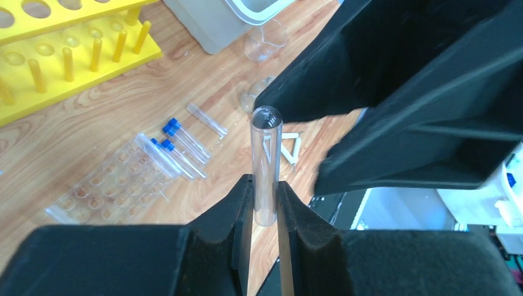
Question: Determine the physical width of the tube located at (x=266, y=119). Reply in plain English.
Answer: The width of the tube located at (x=266, y=119) is 1.1 cm.

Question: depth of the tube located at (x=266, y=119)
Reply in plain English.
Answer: The camera is separated from the tube located at (x=266, y=119) by 9.9 cm.

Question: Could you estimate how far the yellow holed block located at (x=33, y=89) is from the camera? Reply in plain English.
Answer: The yellow holed block located at (x=33, y=89) sits 30.4 cm from the camera.

